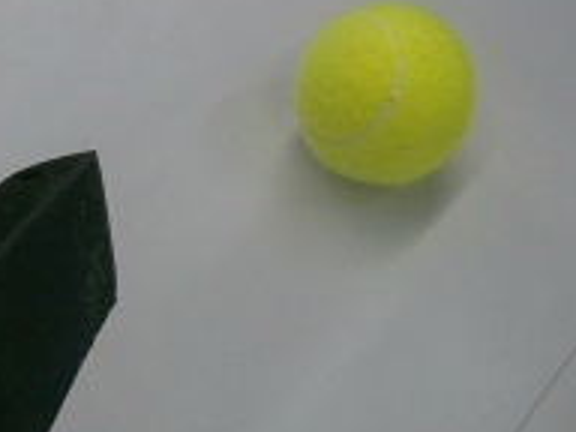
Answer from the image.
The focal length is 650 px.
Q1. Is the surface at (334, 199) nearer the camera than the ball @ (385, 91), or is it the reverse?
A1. The ball @ (385, 91) is nearer.

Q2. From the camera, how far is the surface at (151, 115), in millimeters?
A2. It's about 272 millimeters away.

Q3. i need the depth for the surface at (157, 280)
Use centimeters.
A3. Maybe 23.0 centimeters.

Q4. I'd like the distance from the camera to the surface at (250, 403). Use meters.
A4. 0.208 meters from the camera.

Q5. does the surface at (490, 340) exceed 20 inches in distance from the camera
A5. No.

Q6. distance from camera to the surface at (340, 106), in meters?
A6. About 0.220 meters from the camera.

